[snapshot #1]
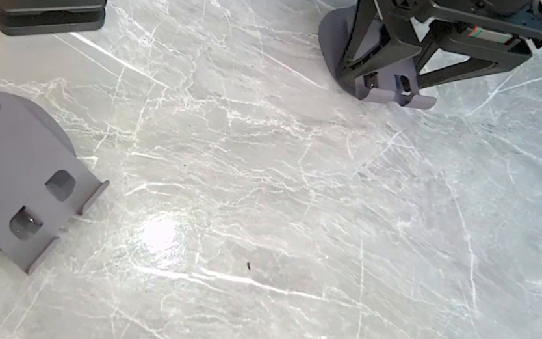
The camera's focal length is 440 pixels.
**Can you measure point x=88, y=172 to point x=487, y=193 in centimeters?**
31.3 centimetres

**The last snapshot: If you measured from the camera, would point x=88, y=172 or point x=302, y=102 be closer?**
point x=88, y=172

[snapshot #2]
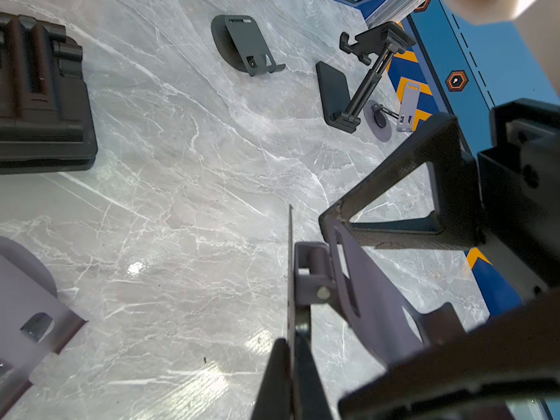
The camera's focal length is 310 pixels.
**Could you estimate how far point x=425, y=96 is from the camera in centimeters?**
68.6 centimetres

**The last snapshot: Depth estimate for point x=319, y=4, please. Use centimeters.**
56.2 centimetres

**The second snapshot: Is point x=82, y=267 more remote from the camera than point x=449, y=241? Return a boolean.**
true

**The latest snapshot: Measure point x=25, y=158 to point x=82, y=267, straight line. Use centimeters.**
8.1 centimetres

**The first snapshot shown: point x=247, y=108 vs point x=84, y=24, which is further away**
point x=247, y=108

